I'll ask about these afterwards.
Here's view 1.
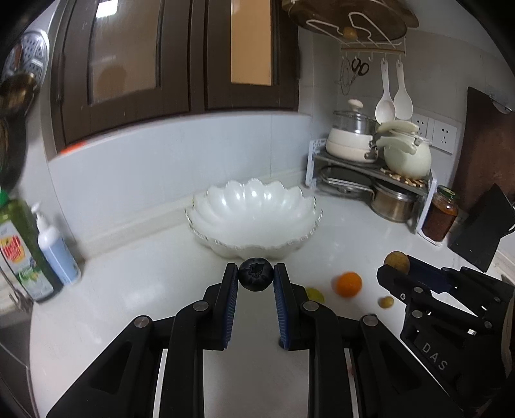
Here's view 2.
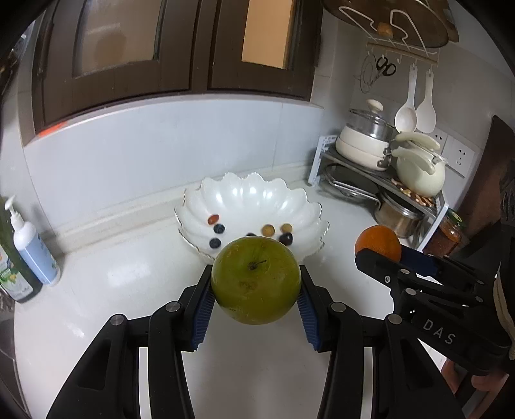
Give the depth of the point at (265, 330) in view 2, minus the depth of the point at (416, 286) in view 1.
16 cm.
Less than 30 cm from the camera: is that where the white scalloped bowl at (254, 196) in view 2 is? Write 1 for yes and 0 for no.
0
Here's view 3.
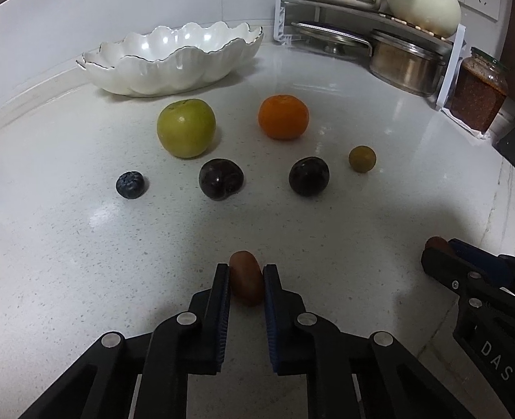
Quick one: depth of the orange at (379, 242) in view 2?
14 cm.
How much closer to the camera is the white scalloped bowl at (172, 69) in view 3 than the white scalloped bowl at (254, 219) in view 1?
26 cm.
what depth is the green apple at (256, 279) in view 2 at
9 cm.
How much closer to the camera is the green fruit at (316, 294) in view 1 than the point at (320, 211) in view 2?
13 cm.
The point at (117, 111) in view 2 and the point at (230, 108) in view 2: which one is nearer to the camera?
The point at (117, 111) in view 2.
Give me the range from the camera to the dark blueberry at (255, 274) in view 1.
12 cm.
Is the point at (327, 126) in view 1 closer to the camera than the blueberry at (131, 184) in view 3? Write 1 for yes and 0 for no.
0
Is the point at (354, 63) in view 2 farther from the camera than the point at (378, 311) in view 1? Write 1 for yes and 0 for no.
1
